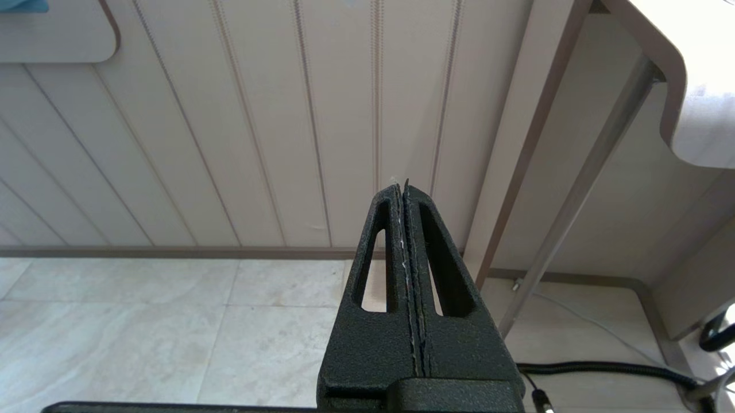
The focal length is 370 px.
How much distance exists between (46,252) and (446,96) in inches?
46.75

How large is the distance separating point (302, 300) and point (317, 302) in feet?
0.124

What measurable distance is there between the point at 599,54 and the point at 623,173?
0.887 ft

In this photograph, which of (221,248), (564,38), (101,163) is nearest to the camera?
(564,38)

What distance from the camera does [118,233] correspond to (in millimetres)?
1016

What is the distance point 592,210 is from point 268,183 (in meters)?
0.735

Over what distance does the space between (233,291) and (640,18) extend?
97.4cm

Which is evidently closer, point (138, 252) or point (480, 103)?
point (480, 103)

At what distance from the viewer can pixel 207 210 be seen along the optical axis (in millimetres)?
939

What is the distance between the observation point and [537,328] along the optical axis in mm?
921

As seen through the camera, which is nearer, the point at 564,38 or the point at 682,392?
the point at 564,38

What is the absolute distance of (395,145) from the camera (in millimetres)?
784

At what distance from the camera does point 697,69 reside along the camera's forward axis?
259mm

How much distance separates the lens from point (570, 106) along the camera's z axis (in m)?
0.670

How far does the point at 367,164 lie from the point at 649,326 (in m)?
0.802

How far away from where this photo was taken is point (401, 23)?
0.604 meters

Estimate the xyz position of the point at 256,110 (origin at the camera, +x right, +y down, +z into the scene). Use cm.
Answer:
(-22.1, -19.4, 72.9)

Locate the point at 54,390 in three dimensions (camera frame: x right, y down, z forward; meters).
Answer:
(-0.709, 0.404, 0.838)

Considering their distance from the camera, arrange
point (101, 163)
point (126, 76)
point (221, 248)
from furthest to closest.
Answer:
1. point (221, 248)
2. point (101, 163)
3. point (126, 76)

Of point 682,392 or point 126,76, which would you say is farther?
point 682,392

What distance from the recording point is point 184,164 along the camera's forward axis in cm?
83.1

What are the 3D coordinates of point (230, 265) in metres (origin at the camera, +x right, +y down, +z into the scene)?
(-0.391, 0.153, 1.050)

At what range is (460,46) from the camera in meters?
0.628
